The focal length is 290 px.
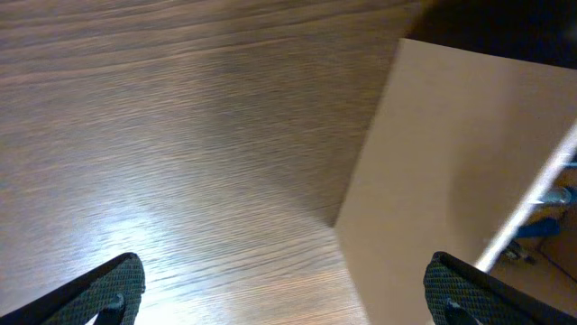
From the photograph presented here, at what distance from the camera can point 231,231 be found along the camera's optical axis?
0.666 ft

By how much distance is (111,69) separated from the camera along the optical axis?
0.146 metres

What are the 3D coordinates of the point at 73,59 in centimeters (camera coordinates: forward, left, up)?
(14.1, 10.5, 5.1)

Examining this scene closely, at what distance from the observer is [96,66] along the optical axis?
0.144 metres

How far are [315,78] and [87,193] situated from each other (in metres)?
0.152

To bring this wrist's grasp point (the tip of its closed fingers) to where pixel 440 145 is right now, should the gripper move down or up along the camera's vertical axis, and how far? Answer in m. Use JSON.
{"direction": "up", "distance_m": 0.041}

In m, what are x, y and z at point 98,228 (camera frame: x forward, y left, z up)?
(0.188, 0.123, -0.042)

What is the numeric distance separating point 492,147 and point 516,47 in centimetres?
10.7

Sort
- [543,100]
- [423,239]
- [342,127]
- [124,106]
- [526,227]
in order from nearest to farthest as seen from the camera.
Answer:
[543,100] < [423,239] < [124,106] < [342,127] < [526,227]

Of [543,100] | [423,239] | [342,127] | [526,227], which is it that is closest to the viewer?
[543,100]

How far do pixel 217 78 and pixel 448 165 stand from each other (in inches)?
4.68

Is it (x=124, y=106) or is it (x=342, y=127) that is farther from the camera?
(x=342, y=127)

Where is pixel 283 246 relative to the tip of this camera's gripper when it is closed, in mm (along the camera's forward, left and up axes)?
(120, 3, -27)

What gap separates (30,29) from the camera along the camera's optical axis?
13.3cm

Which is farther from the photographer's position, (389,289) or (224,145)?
(224,145)

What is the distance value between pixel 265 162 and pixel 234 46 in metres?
0.069

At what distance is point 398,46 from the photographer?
0.523 feet

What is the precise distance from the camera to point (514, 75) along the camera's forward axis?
0.098 metres

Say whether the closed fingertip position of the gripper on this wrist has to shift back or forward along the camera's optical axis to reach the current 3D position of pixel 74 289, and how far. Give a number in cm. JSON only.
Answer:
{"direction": "back", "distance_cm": 2.7}

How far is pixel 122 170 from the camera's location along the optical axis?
17.1cm

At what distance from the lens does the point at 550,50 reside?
0.564 ft

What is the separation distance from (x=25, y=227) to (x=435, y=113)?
0.244 meters

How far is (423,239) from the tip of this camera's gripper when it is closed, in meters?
0.072

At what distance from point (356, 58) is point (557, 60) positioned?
127mm

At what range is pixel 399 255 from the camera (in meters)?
0.146

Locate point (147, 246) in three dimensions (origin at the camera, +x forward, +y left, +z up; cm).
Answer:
(20.0, 9.7, -5.6)

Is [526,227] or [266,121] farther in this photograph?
[526,227]
